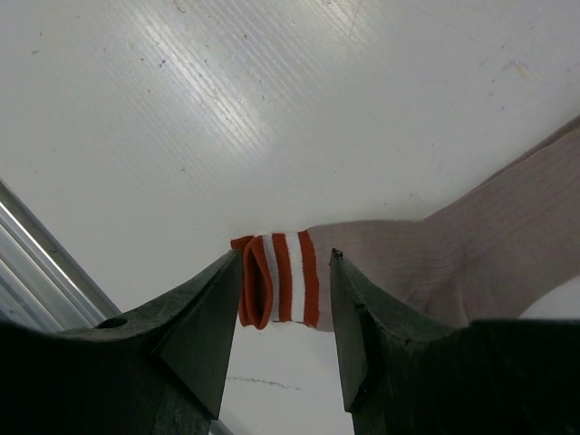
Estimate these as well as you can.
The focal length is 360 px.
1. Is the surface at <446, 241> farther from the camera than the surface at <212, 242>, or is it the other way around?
The surface at <212, 242>.
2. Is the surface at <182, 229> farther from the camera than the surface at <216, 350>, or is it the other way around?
The surface at <182, 229>.
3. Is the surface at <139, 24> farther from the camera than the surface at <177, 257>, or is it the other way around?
The surface at <177, 257>.
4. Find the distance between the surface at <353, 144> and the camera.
22.9cm.
